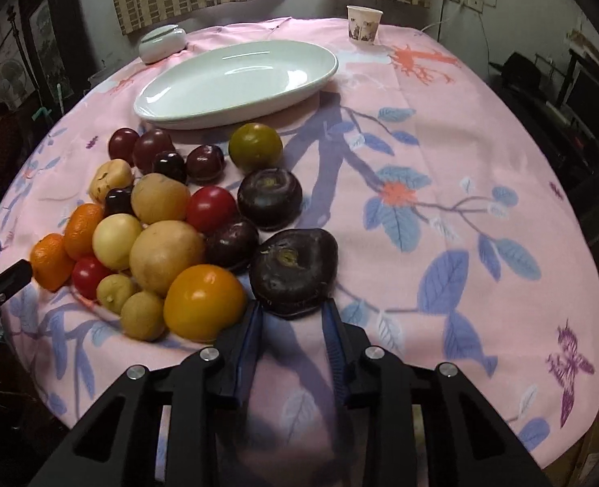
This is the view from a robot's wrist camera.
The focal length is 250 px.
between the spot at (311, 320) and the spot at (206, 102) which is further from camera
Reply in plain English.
The spot at (206, 102) is deeper.

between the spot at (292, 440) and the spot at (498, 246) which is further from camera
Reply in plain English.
The spot at (498, 246) is deeper.

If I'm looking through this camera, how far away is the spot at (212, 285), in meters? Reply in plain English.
I'd estimate 0.104 m.

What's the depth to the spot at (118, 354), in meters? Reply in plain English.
0.088 m.

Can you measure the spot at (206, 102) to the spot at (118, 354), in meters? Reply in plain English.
It's about 0.274 m.

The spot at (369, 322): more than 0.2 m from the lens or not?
No

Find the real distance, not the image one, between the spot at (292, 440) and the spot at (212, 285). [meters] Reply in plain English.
Estimated: 0.074 m.

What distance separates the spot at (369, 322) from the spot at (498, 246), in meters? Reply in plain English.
I get 0.110 m.

